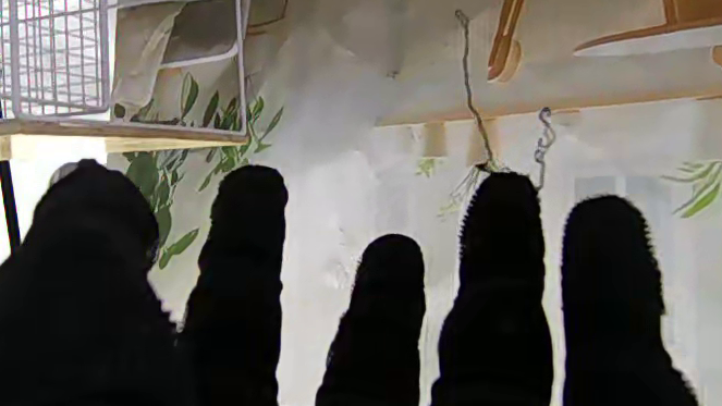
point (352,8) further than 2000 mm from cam no
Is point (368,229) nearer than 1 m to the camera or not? yes
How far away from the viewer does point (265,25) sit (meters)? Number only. 0.840
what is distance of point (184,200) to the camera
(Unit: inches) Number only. 35.4
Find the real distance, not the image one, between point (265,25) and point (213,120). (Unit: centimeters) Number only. 16.4
